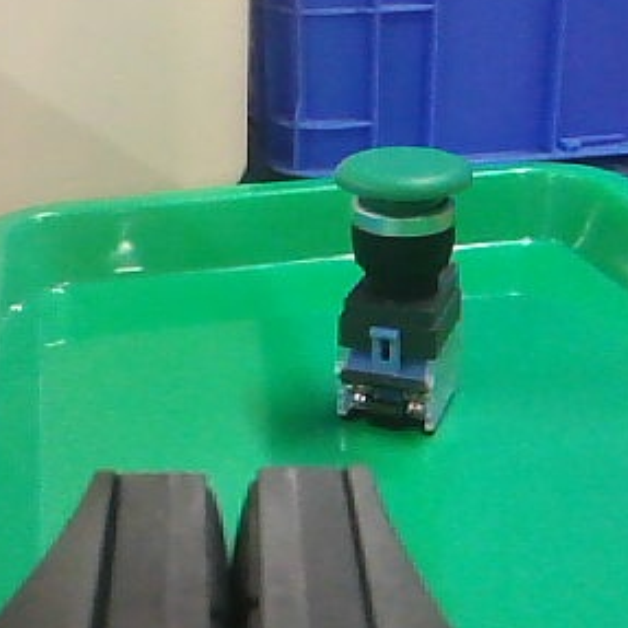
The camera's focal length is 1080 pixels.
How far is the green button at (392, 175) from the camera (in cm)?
28.6
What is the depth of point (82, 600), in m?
0.086
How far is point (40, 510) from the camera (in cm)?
27.6
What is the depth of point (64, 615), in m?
0.084
